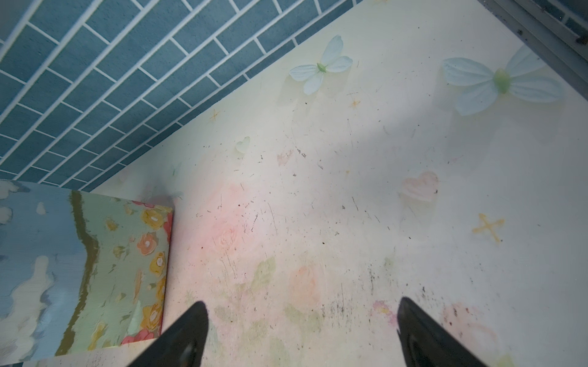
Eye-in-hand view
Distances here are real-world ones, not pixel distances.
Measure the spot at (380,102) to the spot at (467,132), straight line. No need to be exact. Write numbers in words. Eleven centimetres.
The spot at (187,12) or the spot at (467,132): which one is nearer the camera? The spot at (467,132).
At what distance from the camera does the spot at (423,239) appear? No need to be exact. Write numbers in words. Twenty-two centimetres.
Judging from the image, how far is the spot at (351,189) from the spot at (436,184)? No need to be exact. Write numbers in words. Nine centimetres.
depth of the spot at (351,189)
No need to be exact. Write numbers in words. Twenty-seven centimetres.
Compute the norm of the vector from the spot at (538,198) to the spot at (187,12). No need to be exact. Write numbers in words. Fifty-two centimetres.
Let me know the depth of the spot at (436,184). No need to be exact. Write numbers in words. Twenty-three centimetres.
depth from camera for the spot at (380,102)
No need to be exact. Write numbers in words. Twenty-nine centimetres.
